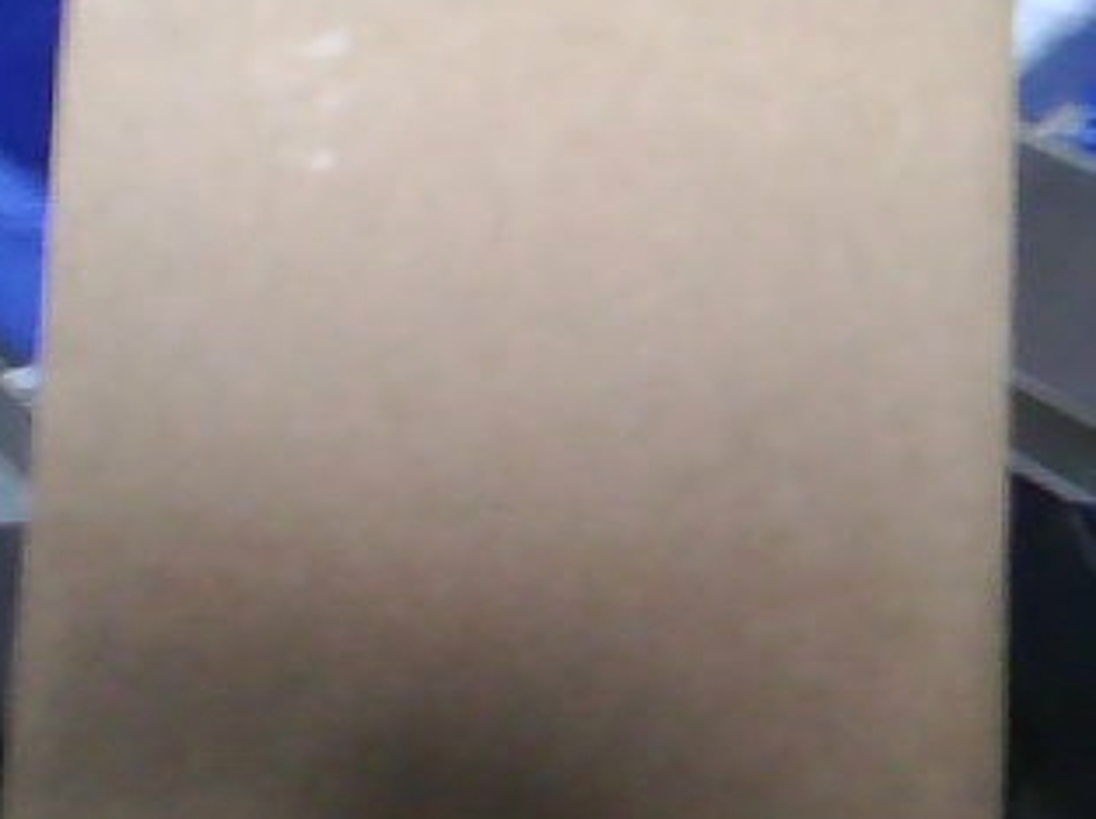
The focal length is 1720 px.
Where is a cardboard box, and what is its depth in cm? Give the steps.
Pixel: (516, 215)
Opposite edges: (57, 203), (1010, 224)
Apparent span = sqrt((1010 - 57)^2 + (224 - 203)^2) = 953 px
True span: about 4.7 cm
Distance from the camera = focal length * true span / apparent span = 1720 * 4.7 / 953 = 8.5 cm
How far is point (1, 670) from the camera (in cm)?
8.7
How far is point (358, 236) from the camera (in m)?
0.086
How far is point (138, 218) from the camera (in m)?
0.086
